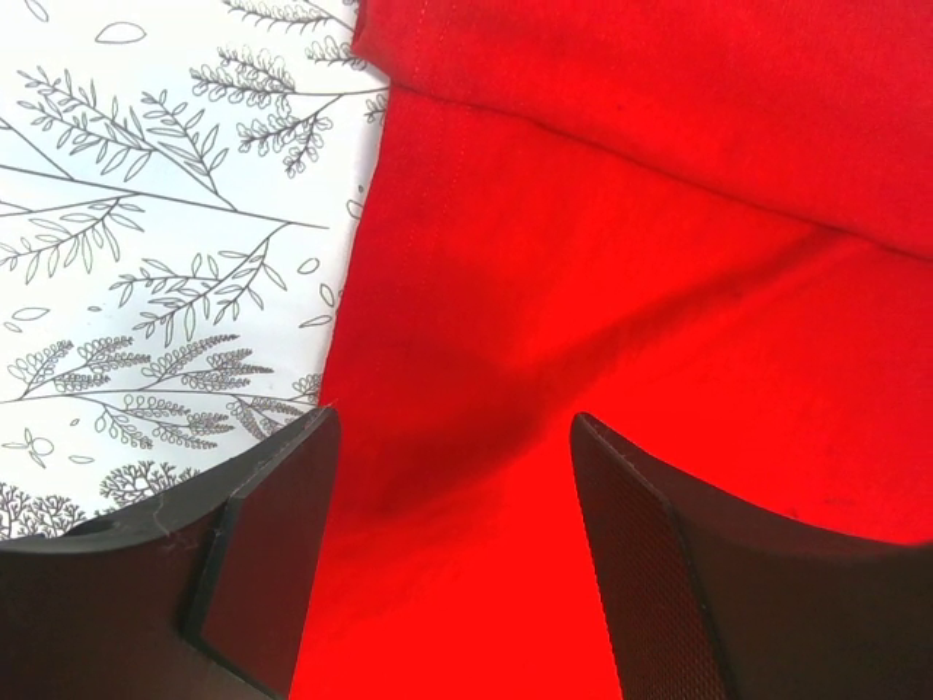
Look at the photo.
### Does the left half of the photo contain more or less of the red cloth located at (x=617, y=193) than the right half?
less

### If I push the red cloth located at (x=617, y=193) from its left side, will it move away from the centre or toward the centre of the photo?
away from the centre

